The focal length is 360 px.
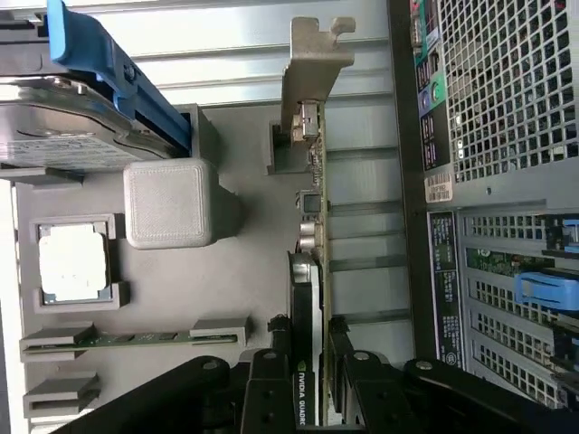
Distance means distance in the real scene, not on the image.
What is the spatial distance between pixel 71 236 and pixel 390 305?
0.745 feet

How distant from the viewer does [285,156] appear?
0.813 ft

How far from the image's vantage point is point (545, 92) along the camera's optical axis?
0.439 ft

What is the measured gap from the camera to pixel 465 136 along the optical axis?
7.43 inches

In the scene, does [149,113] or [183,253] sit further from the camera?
[183,253]

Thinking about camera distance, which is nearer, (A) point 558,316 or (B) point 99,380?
(A) point 558,316

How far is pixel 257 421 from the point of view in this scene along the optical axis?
0.07 metres

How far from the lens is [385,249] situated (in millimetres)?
260

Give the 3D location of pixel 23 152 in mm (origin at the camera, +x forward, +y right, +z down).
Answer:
(176, -132, -35)

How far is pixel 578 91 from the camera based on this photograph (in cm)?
11.7

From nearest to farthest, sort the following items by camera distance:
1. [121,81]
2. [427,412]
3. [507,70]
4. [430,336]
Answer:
[427,412]
[121,81]
[507,70]
[430,336]

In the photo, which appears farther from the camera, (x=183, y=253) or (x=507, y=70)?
(x=183, y=253)

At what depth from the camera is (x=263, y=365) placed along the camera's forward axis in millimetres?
101

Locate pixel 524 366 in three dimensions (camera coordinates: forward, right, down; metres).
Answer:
(0.181, 0.121, 0.075)

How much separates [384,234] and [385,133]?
0.243ft

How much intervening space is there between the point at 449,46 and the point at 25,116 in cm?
20.7

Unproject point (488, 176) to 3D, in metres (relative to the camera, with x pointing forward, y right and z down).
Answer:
(0.171, 0.097, -0.022)

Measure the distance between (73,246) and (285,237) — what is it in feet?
0.47

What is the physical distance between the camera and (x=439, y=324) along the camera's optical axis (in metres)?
0.24

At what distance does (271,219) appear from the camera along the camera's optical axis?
256 mm

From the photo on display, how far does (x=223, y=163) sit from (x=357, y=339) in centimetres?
16.1

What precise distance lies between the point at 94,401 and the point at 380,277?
0.23 m

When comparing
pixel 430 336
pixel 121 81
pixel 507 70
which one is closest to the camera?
pixel 121 81
